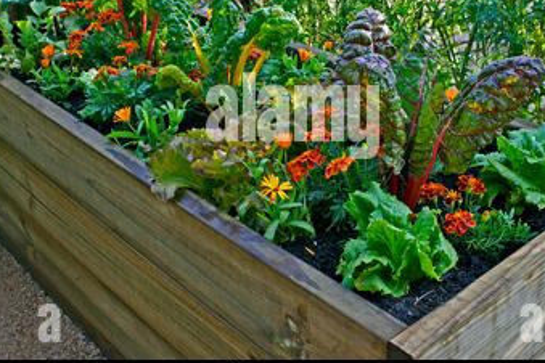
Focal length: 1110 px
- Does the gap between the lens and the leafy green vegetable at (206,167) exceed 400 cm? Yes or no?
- No
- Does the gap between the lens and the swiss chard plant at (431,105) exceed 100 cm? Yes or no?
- Yes
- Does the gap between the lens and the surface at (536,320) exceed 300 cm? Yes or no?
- No
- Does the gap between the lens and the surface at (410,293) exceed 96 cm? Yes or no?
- Yes
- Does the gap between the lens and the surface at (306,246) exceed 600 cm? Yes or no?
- No
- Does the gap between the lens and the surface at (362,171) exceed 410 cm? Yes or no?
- No
